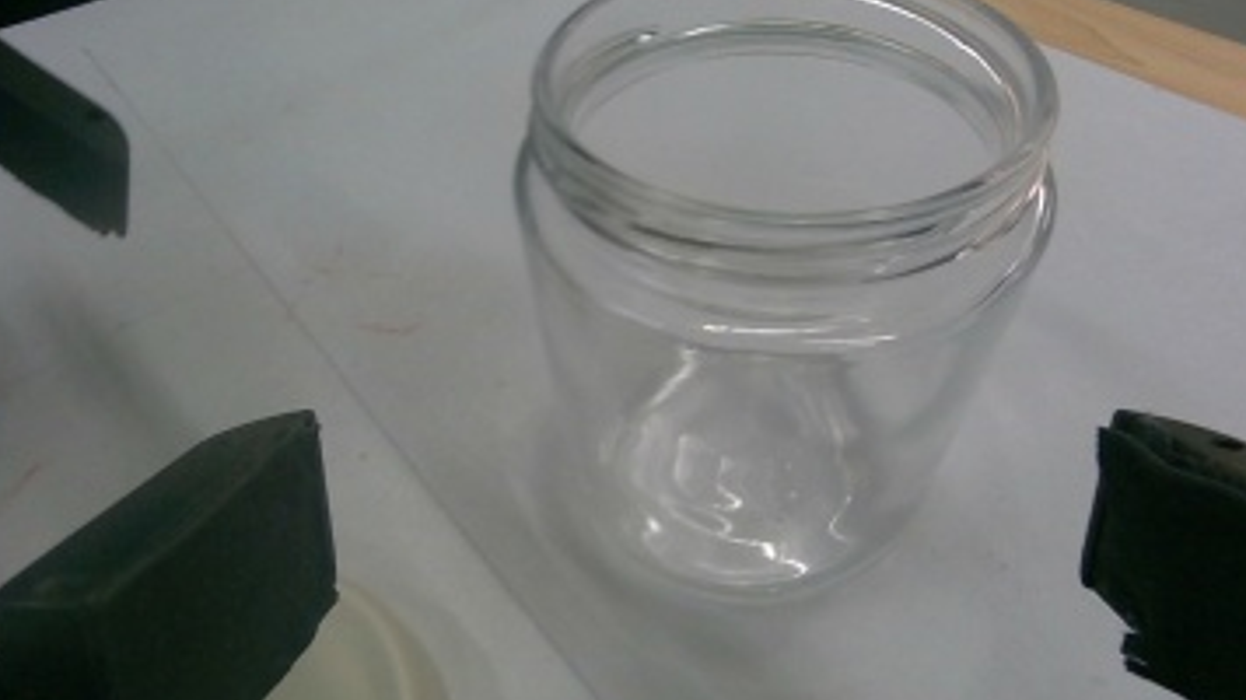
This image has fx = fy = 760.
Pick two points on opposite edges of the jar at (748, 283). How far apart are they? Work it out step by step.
Real span ≈ 14.7 cm
Edge pixels: (533, 283), (1023, 283)
Span in the image = 1023 - 533 = 490 px
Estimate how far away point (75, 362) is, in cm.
22.5
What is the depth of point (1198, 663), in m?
0.076
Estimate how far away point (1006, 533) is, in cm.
17.7
